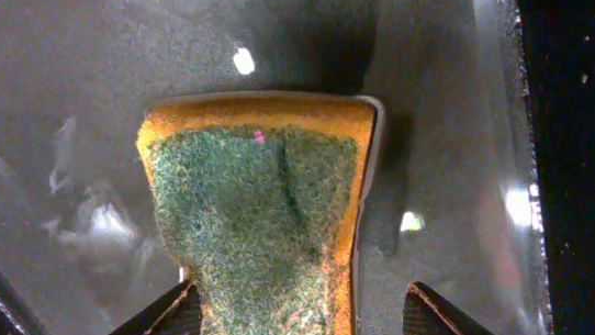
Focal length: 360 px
Which sits in front relative to the camera, point (567,324) or the green-topped yellow sponge seen at (255,203)? Answer: The green-topped yellow sponge seen at (255,203)
Let me know the depth of point (224,294). Answer: About 3.8 inches
How far does point (486,166) lie from the point of view of this shot? Answer: About 4.0 inches
Is point (375,286) nearer the camera than point (414,310), or is it the reverse? Answer: Point (414,310)
So how far away from us is point (32,45) in this picture? Answer: About 3.6 inches
How long would a straight line from the green-topped yellow sponge seen at (255,203) to point (186,202) be? Answer: About 0.7 inches
what is distance of point (186,202) to the camera Answer: About 3.6 inches
Next, the distance between point (414,310) and point (32,45). Answer: About 4.6 inches
